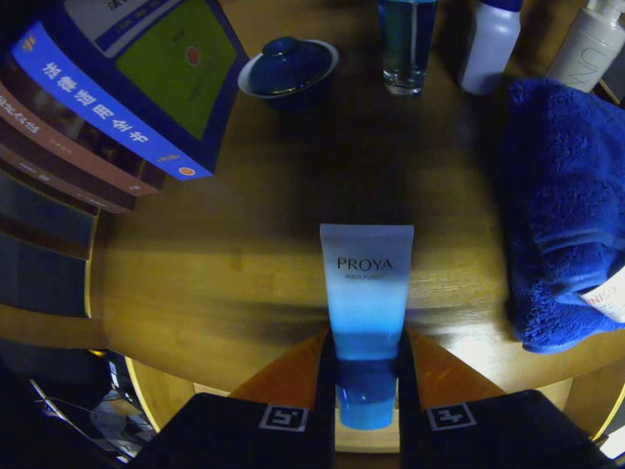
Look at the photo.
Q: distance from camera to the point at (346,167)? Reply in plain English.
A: The depth is 195 mm.
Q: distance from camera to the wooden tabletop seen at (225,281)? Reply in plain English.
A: The depth is 199 mm.
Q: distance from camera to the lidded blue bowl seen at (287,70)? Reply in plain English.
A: The depth is 181 mm.
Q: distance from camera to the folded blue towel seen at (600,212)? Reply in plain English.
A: The depth is 68 mm.
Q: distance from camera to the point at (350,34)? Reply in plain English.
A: The depth is 230 mm.
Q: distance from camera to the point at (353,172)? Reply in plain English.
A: The depth is 192 mm.
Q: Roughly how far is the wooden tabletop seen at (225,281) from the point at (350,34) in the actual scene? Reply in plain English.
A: 301 mm or so.
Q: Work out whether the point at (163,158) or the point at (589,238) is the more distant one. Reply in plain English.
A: The point at (163,158) is deeper.
